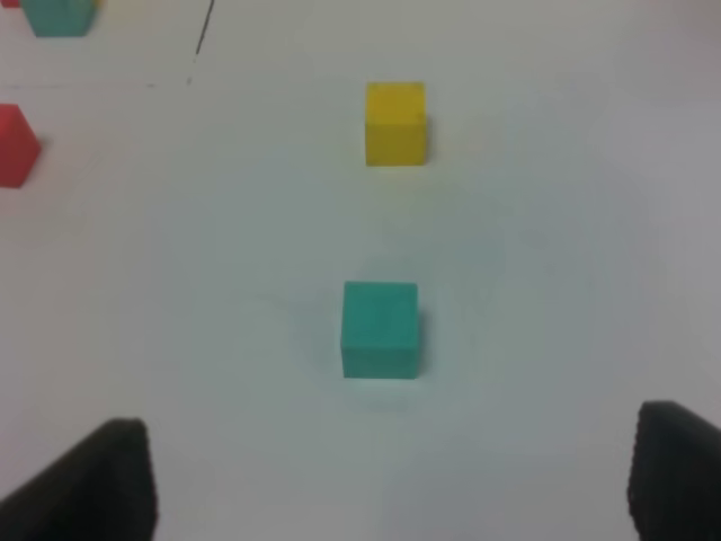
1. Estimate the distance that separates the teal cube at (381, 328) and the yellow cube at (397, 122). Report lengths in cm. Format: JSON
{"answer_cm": 15.4}
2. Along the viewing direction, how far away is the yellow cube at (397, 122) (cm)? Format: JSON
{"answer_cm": 44.6}
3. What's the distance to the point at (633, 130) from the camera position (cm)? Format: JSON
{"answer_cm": 48.9}
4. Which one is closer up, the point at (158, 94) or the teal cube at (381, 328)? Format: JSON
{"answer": "teal cube at (381, 328)"}
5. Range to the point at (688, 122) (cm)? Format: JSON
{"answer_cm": 49.2}
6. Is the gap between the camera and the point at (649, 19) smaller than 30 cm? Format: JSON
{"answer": false}
